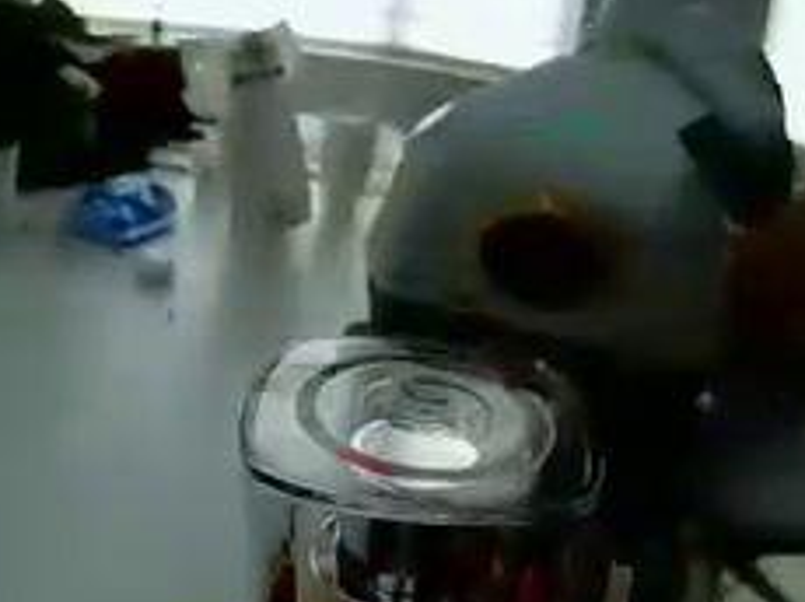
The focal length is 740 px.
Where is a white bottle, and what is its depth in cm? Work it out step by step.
Pixel: (267, 176)
Endpoints: (251, 32), (273, 223)
Size in pixels = √((273 - 251)² + (223 - 32)²) = 192 px
True size ≈ 23.5 cm
Depth = focal length · true size / size in pixels = 740 · 23.5 / 192 = 90.6 cm
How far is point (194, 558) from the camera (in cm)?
43.4
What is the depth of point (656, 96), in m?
0.132
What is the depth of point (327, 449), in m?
0.087
